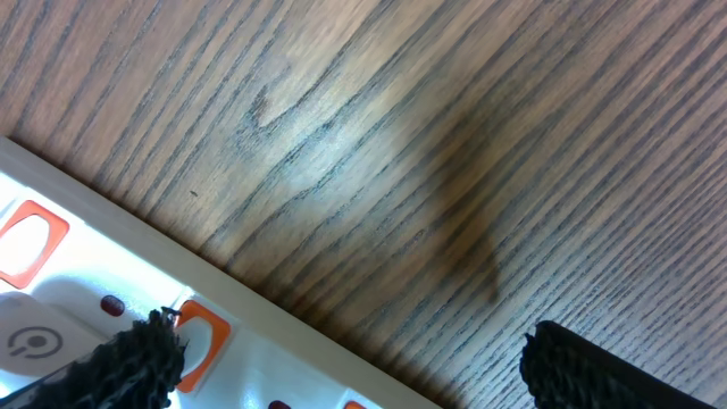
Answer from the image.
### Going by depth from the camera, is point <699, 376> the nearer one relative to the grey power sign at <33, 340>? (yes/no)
no

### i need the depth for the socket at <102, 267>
Around 102 millimetres.

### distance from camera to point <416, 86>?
Maybe 107 millimetres.

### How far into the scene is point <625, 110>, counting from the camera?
Looks like 102 millimetres.

